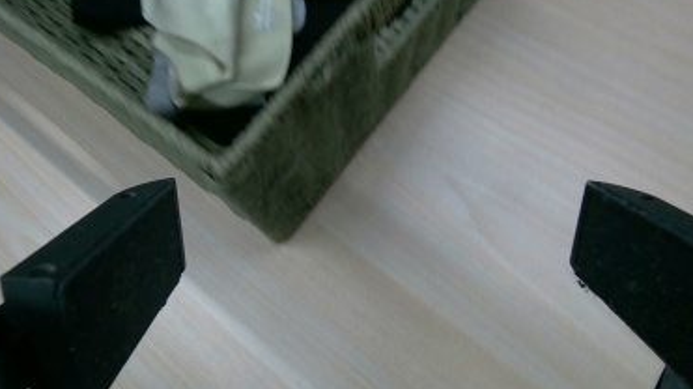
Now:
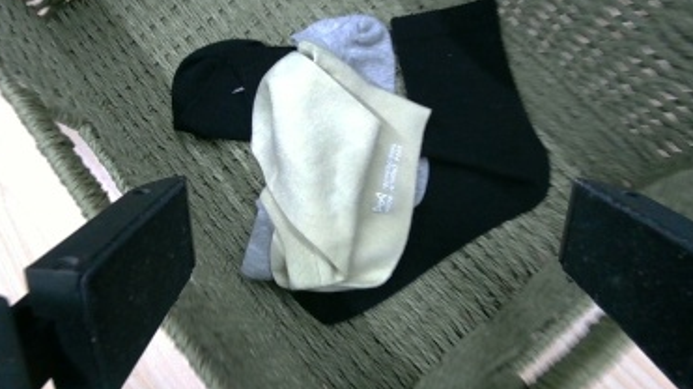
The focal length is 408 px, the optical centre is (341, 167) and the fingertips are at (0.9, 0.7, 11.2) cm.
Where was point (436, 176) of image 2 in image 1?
[311, 10]
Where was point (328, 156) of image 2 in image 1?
out of view
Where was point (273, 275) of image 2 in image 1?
[173, 101]
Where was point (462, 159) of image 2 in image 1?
out of view
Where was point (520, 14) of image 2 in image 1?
out of view
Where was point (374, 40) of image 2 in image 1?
out of view
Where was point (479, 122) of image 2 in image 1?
out of view
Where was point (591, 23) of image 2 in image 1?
out of view
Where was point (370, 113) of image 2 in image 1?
out of view
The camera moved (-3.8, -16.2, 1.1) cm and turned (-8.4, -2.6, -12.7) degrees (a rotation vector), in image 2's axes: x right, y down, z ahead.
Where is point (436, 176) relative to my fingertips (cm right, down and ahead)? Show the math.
In image 1: (311, 10)
Lens distortion: small
With the camera's turn undone = (311, 10) rotated by (8.4, 2.6, 12.7) degrees = (373, -64)
Shift in y = -64 - 176 = -240 px
Pixels from centre = -64 - 167 = -231 px
Depth = (focal length * move down - pixels from centre * move ahead) / shift = (408 * (-16.2) - (-231) * 1.1) / (-240) = (-6609.6 - (-254.1)) / (-240) = -6355.5 / (-240) = 26.5 cm
Right of the camera = (x - centre x) * depth / focal length = (436 - 341) * 26.5 / 408 = 6.2 cm
Down from the camera = (y - centre y) * depth / focal length = (176 - 167) * 26.5 / 408 = 0.6 cm
Offset = (right, down, depth) - fingertips = (6.2, 0.6, 26.5) - (0.9, 0.7, 11.2) = (5.3, -0.1, 15.3) cm
Between the fingers? no
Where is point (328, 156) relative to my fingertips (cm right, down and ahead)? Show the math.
In image 1: out of view, so can't triangulate
Depth by eye ≈ 23.0 cm
Right of the camera = (x - centre x) * depth / focal length = (328 - 341) * 23.0 / 408 = -0.7 cm
Down from the camera = (y - centre y) * depth / focal length = (156 - 167) * 23.0 / 408 = -0.6 cm
Offset = (right, down, depth) - fingertips = (-0.7, -0.6, 23.0) - (0.9, 0.7, 11.2) = (-1.6, -1.3, 11.8) cm
Between the fingers? no
